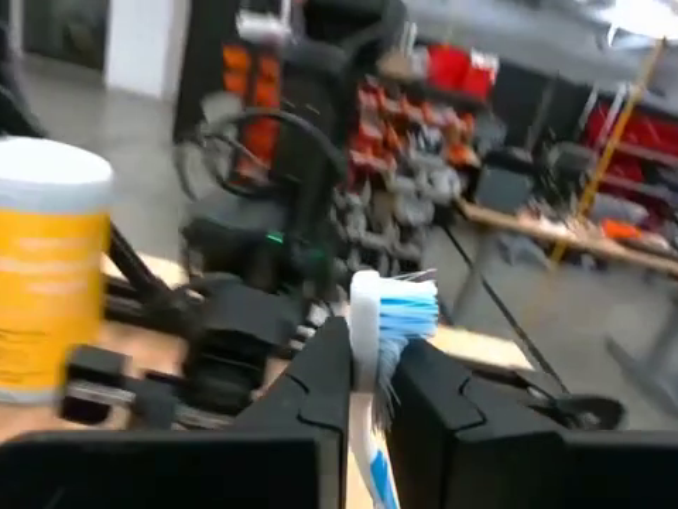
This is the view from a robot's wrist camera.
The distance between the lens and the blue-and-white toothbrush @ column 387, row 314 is 0.09m.
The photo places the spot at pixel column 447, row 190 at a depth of 2.07m.
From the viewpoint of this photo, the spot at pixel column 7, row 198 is 0.31m away.
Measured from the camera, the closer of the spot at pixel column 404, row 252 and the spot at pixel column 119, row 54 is the spot at pixel column 404, row 252.
